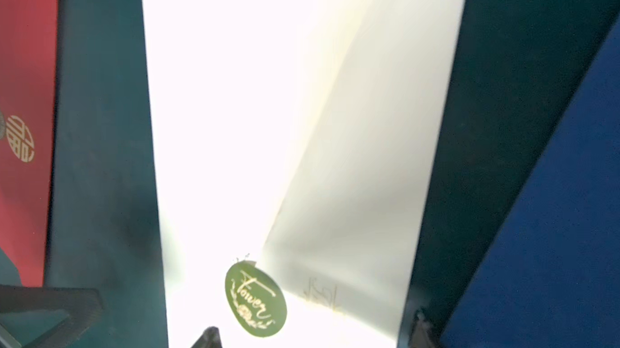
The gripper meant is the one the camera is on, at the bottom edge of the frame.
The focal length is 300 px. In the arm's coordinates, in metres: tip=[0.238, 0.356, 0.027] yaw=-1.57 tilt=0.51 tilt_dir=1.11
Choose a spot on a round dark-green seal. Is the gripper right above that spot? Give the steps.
Round dark-green seal: pixel (253, 292)
Spot straight below the gripper: (331, 318)
Error right in the picture: about -0.034 m
Error up in the picture: about -0.001 m
Picture right, in the arm's axes = (cos(yaw), sin(yaw)) = (cos(-1.57), sin(-1.57)) = (0.001, -1.000)
Picture up, in the arm's axes = (-sin(yaw), cos(yaw)) = (1.000, 0.001)
Move = error right * picture right + error up * picture up = -0.034 * (0.001, -1.000) + (-0.001) * (1.000, 0.001) = (-0.001, 0.034) m
Goal = tip + move = (0.238, 0.356) + (-0.001, 0.034) = (0.237, 0.390) m
Distance to move = sqrt((-0.001)^2 + 0.034^2) = 0.034 m
Lined up (within 0.02 m)? 0.034 >= 0.02, so no
